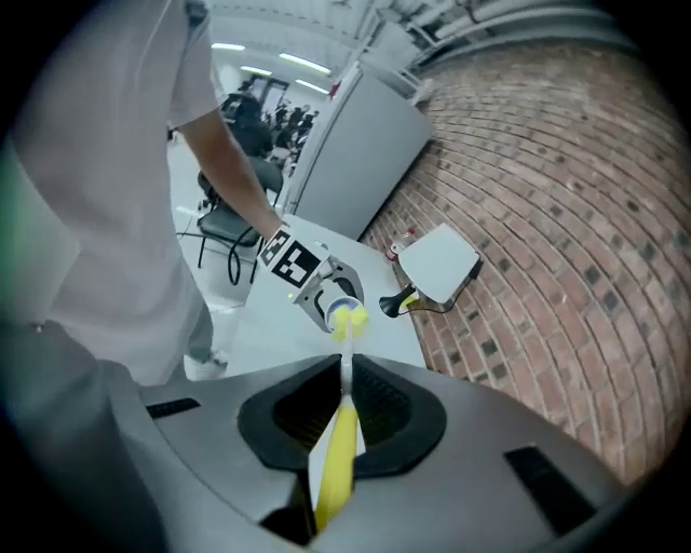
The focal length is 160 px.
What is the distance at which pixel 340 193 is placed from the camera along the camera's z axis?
3.053ft

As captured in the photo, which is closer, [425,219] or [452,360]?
[452,360]

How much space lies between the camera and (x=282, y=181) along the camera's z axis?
3.317 feet

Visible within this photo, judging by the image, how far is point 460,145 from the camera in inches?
23.48

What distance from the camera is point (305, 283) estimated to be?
0.225 m

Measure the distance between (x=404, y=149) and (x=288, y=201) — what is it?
74.8 centimetres

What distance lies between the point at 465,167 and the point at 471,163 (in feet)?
0.104

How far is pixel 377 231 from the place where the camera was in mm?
1109

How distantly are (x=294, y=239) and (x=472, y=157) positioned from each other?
863 mm

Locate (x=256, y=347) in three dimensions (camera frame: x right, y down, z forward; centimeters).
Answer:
(-19.7, 15.8, 30.8)

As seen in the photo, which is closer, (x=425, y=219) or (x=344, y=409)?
(x=344, y=409)

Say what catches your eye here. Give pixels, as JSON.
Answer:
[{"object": "cup", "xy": [333, 308]}]

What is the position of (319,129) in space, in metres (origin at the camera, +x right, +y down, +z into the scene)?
(-0.150, -0.753, 0.679)

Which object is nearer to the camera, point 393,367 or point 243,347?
point 393,367

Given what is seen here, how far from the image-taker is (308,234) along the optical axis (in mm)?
680

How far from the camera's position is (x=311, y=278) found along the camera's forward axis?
0.228m

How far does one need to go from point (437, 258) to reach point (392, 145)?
751 millimetres

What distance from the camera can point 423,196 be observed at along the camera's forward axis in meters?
0.783
